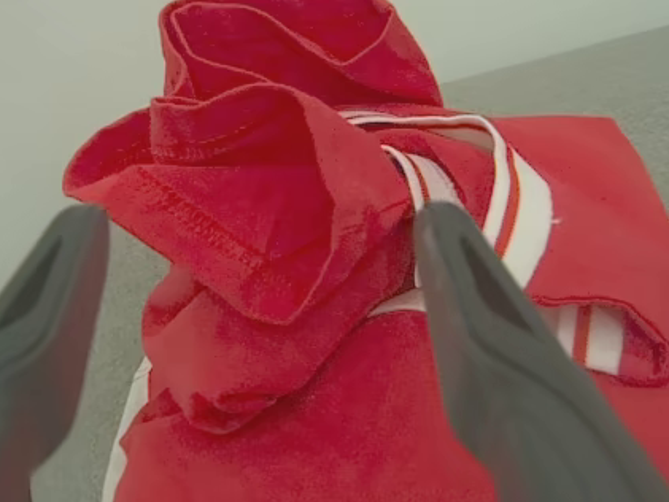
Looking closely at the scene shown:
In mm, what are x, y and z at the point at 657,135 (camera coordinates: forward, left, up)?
(376, -153, 56)

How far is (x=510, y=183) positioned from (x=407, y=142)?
0.087ft

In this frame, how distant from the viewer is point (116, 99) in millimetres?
501

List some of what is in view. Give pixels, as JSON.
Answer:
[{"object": "clothing", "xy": [385, 367]}]

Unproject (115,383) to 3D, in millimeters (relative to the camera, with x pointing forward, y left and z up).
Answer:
(313, 90, -53)

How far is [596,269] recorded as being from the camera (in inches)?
6.67

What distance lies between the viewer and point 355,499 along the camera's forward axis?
16.9 cm

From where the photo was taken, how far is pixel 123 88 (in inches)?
19.69

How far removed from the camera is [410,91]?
0.213 m

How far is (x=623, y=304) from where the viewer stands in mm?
166

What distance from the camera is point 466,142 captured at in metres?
0.190

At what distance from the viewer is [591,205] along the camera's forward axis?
0.602ft
